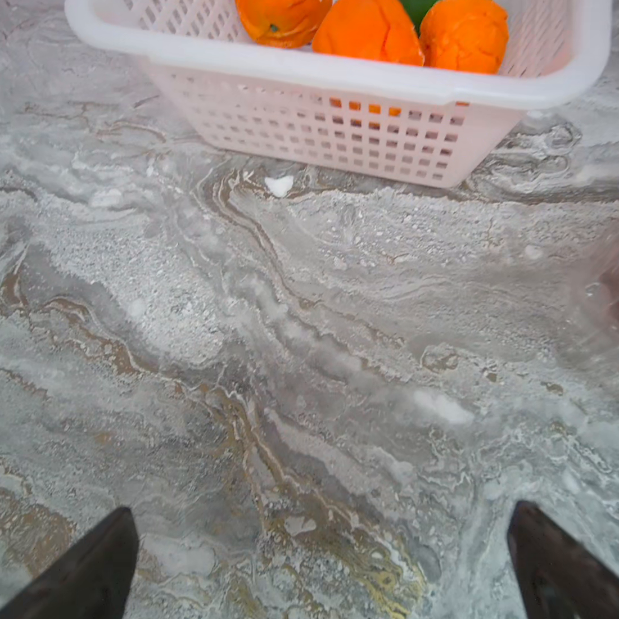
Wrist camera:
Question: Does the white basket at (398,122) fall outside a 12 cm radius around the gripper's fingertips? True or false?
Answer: true

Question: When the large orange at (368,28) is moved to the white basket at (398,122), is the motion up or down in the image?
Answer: down

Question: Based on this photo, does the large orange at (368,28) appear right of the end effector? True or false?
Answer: true

